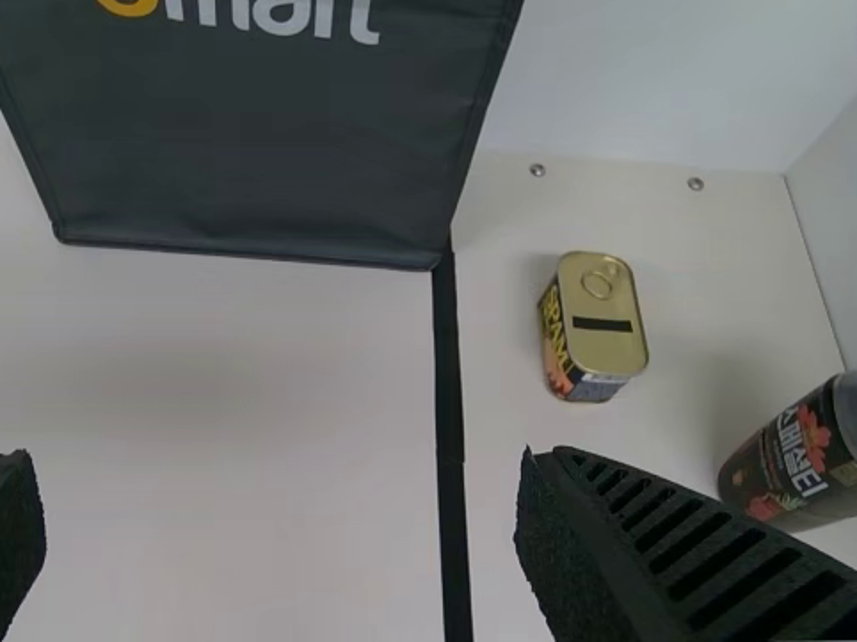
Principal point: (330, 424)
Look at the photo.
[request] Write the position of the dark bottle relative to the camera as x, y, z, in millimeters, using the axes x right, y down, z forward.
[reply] (275, 23, 388)
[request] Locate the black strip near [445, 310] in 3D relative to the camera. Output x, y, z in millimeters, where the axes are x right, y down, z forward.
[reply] (87, -86, 527)
